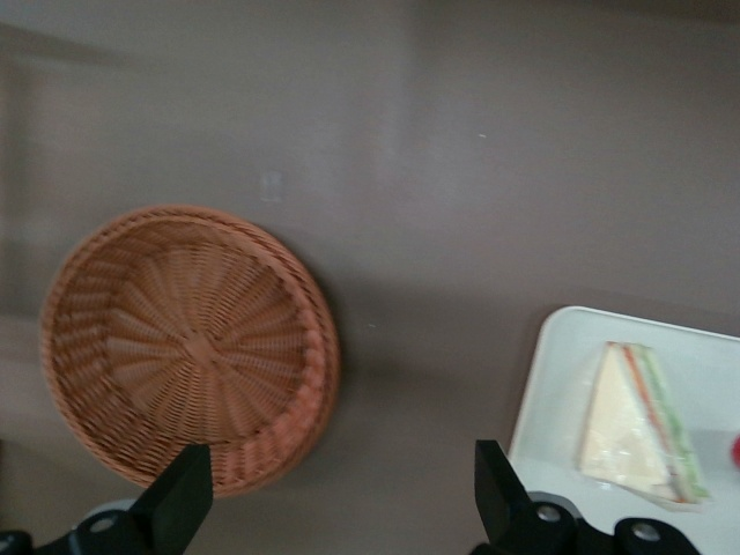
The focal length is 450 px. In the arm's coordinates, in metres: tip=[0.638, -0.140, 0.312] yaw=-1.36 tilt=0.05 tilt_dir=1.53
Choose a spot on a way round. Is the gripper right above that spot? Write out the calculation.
Way round: pixel (191, 348)
Spot straight below the gripper: (375, 288)
Gap right in the picture ~ -0.195 m
Gap up in the picture ~ -0.062 m
Picture right, in the arm's axes = (cos(yaw), sin(yaw)) = (cos(-1.36), sin(-1.36)) = (0.209, -0.978)
Picture up, in the arm's axes = (-sin(yaw), cos(yaw)) = (0.978, 0.209)
Move = gap right * picture right + gap up * picture up = -0.195 * (0.209, -0.978) + (-0.062) * (0.978, 0.209) = (-0.101, 0.178) m
Target = tip + move = (0.638, -0.140) + (-0.101, 0.178) = (0.537, 0.038) m
Length of the move = sqrt((-0.101)**2 + 0.178**2) = 0.205 m
Lined up (within 0.02 m)? 0.205 >= 0.02, so no
